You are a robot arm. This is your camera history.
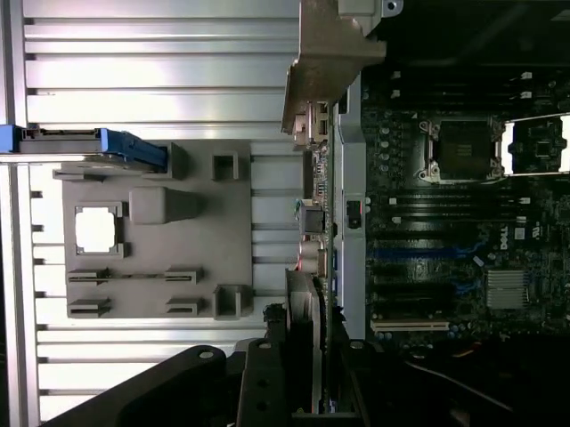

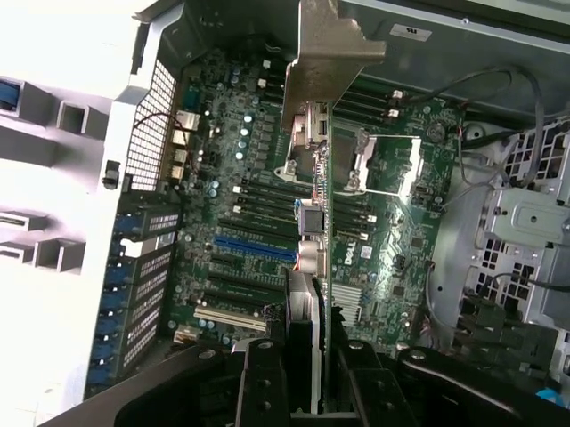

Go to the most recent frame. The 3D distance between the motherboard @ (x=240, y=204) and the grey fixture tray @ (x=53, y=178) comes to 22.1 centimeters.
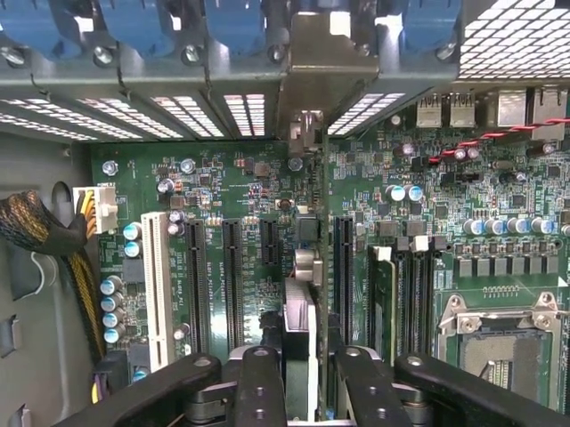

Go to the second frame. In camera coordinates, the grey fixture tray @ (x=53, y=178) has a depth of 39.9 centimeters.
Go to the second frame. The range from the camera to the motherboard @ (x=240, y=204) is 38.0 centimeters.
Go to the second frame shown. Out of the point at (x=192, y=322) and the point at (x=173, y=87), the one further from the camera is the point at (x=192, y=322).
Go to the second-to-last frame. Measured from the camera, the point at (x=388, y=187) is 39.0 centimeters away.
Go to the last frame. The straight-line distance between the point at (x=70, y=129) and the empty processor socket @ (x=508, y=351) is 25.8 centimeters.
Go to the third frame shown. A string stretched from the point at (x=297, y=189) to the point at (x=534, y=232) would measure 14.2 centimeters.
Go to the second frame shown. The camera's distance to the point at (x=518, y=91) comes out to 33.1 centimeters.
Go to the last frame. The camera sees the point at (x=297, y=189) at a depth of 19.4 centimeters.
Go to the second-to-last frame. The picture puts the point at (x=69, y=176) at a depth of 39.9 centimeters.
